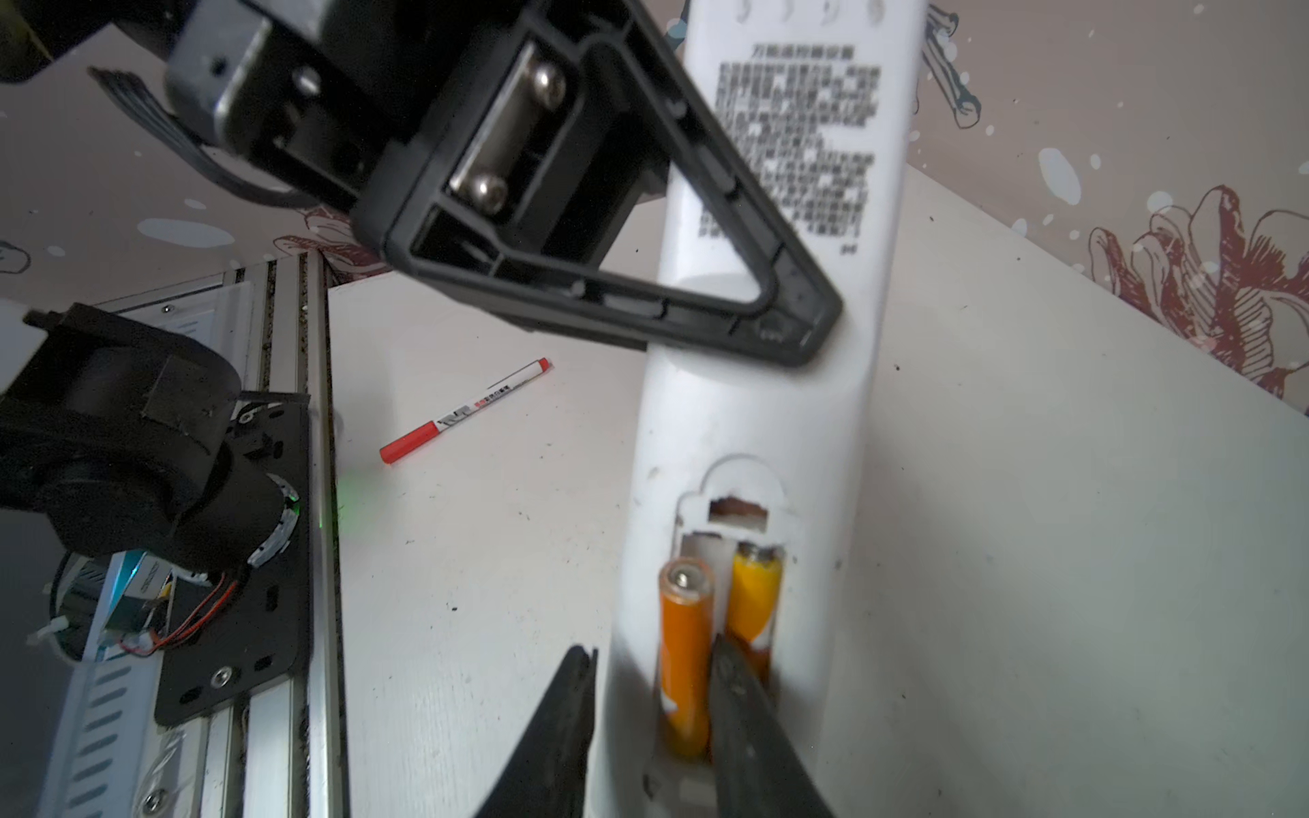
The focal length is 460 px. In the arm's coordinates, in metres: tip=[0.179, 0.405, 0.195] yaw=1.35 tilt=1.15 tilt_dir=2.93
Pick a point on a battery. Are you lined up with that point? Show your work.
Battery: at (684, 577)
Spot straight below the gripper: (647, 664)
Error right in the picture: about 0.007 m
Error up in the picture: about 0.010 m
Picture right, in the arm's axes = (cos(yaw), sin(yaw)) = (cos(1.35), sin(1.35)) = (0.219, 0.976)
Picture up, in the arm's axes = (-sin(yaw), cos(yaw)) = (-0.976, 0.219)
Move = error right * picture right + error up * picture up = 0.007 * (0.219, 0.976) + 0.010 * (-0.976, 0.219) = (-0.008, 0.009) m
Target = tip + move = (0.179, 0.405) + (-0.008, 0.009) = (0.171, 0.414) m
Length of the move = sqrt((-0.008)^2 + 0.009^2) = 0.012 m
Lined up (within 0.02 m)? 0.012 < 0.02, so yes
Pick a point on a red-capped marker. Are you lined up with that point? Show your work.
Red-capped marker: at (502, 387)
Spot straight below the gripper: (647, 664)
Error right in the picture: about -0.124 m
Error up in the picture: about 0.228 m
Picture right, in the arm's axes = (cos(yaw), sin(yaw)) = (cos(1.35), sin(1.35)) = (0.219, 0.976)
Picture up, in the arm's axes = (-sin(yaw), cos(yaw)) = (-0.976, 0.219)
Move = error right * picture right + error up * picture up = -0.124 * (0.219, 0.976) + 0.228 * (-0.976, 0.219) = (-0.250, -0.071) m
Target = tip + move = (0.179, 0.405) + (-0.250, -0.071) = (-0.071, 0.334) m
Length of the move = sqrt((-0.250)^2 + (-0.071)^2) = 0.260 m
Lined up (within 0.02 m)? 0.260 >= 0.02, so no
